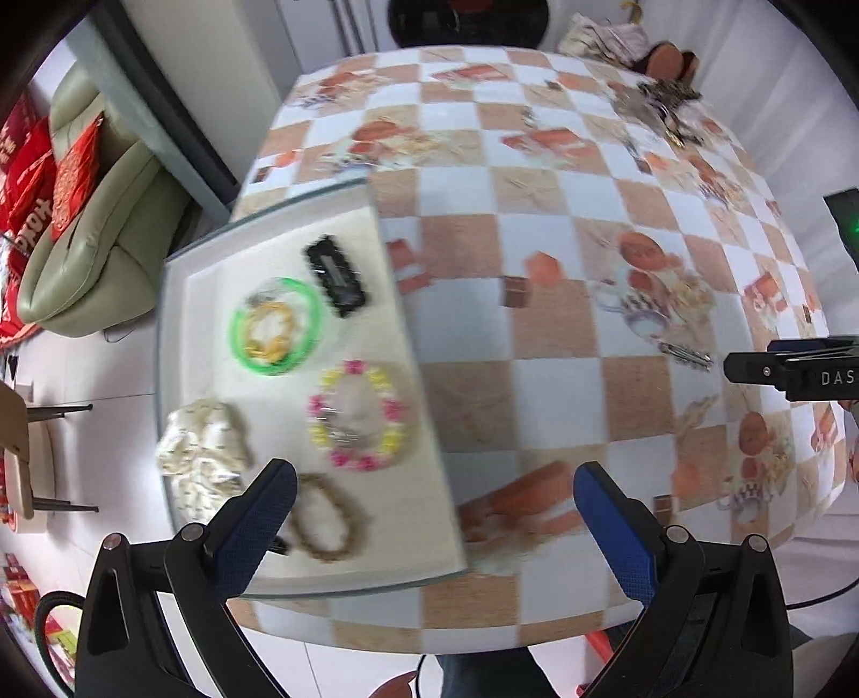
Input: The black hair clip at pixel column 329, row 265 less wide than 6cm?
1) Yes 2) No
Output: 1
